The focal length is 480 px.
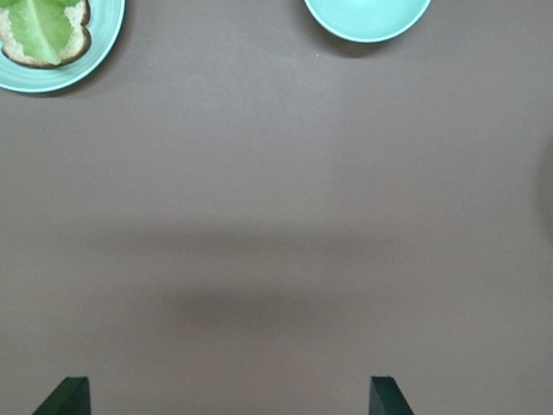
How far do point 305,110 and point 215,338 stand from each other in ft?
0.926

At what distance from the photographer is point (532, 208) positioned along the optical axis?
552mm

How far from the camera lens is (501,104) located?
53.3 cm

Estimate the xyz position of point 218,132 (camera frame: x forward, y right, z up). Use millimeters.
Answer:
(523, -64, 82)

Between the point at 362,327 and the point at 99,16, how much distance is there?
0.455m

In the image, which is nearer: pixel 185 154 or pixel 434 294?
pixel 185 154

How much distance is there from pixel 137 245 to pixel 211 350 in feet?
0.497

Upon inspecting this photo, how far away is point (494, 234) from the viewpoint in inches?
21.83

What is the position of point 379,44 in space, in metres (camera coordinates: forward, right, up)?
(0.519, 0.112, 0.177)

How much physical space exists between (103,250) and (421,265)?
367 millimetres

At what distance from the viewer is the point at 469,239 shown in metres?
0.554

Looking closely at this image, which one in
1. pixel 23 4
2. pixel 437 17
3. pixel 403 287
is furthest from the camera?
pixel 403 287

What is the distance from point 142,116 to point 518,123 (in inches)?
16.48

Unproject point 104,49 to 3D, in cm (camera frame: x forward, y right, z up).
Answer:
(49.7, -18.3, 16.8)

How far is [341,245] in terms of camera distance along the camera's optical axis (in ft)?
1.794

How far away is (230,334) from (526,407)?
37.5cm

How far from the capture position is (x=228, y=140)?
0.524 meters

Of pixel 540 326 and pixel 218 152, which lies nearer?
pixel 218 152

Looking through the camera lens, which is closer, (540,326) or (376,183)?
(376,183)

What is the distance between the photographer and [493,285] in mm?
563

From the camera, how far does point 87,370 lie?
55.6 centimetres

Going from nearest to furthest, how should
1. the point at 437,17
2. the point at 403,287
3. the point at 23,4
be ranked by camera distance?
the point at 23,4
the point at 437,17
the point at 403,287

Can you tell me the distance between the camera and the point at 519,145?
0.541 metres
